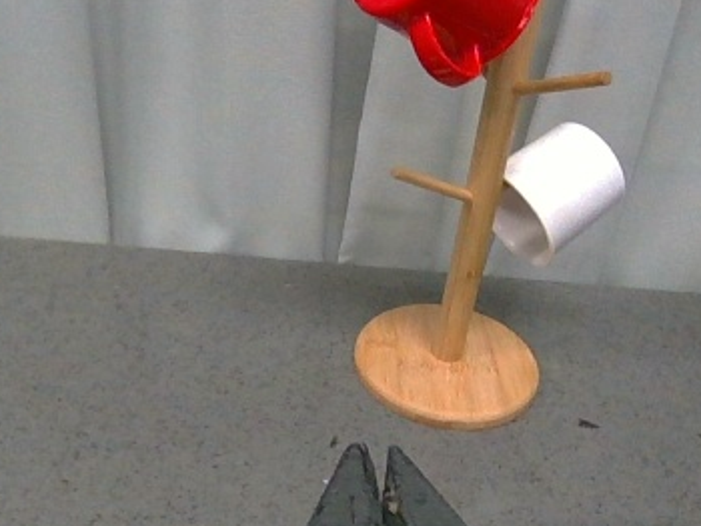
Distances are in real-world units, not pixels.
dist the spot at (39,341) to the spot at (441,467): 29.2 centimeters
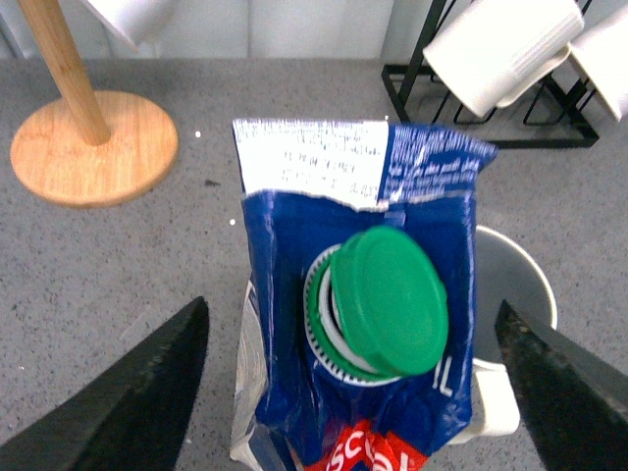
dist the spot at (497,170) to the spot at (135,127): 35.0 centimeters
